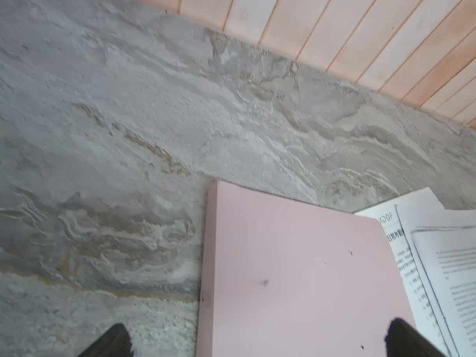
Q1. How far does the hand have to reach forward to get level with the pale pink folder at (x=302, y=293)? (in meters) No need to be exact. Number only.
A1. 0.11

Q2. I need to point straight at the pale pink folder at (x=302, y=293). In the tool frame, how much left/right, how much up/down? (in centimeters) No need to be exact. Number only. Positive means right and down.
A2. [+4, +10]

